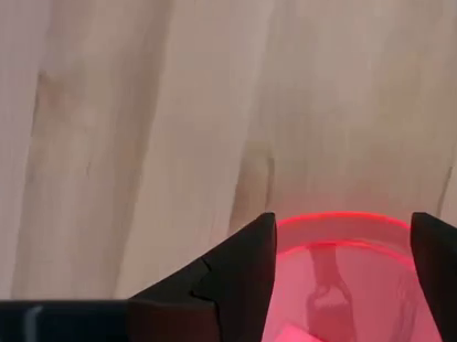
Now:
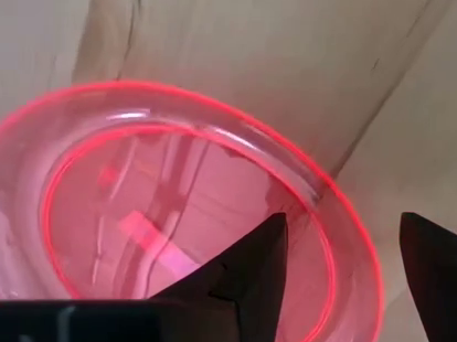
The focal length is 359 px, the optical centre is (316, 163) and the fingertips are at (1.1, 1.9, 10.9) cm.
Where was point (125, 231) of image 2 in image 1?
out of view
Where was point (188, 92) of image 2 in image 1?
[312, 214]
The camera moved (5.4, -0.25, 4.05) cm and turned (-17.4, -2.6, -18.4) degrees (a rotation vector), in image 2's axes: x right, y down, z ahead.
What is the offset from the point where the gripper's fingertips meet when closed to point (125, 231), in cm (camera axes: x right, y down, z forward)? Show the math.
Same point in image 1: out of view, so can't triangulate
Depth by eye ≈ 14.5 cm
Right of the camera = (x − centre x) × depth ÷ focal length = (125 − 316) × 14.5 ÷ 359 = -7.7 cm
Down from the camera = (y − centre y) × depth ÷ focal length = (231 − 163) × 14.5 ÷ 359 = 2.7 cm
From the fingertips = (right, down, depth) − fingertips = (-7.7, 2.7, 14.5) − (1.1, 1.9, 10.9) = (-8.8, 0.8, 3.6) cm
Between the fingers? no
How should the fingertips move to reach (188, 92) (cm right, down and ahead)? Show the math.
Same point in image 1: (312, 214)
Lens distortion: small
Corrected for the turn = (312, 214) rotated by (17.4, 2.6, 18.4) degrees = (330, 105)
Shift in x = 330 − 188 = 142 px
Pixels from centre = 330 − 316 = 14 px
Depth = (focal length × move right − pixels from centre × move ahead) ÷ shift = (359 × 5.4 − 14 × 4.05) ÷ 142 = (1938.6 − 56.7) ÷ 142 = 1881.9 ÷ 142 = 13.3 cm
Right of the camera = (x − centre x) × depth ÷ focal length = (188 − 316) × 13.3 ÷ 359 = -4.7 cm
Down from the camera = (y − centre y) × depth ÷ focal length = (92 − 163) × 13.3 ÷ 359 = -2.6 cm
From the fingertips = (right, down, depth) − fingertips = (-4.7, -2.6, 13.3) − (1.1, 1.9, 10.9) = (-5.8, -4.5, 2.4) cm
Between the fingers? no
